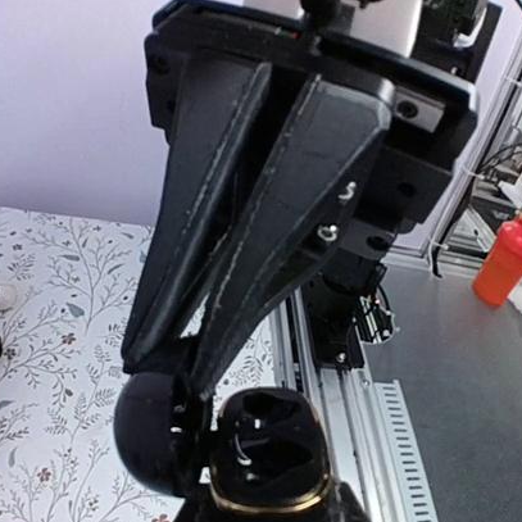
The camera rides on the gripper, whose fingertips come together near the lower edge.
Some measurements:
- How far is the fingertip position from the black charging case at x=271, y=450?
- 19 millimeters.
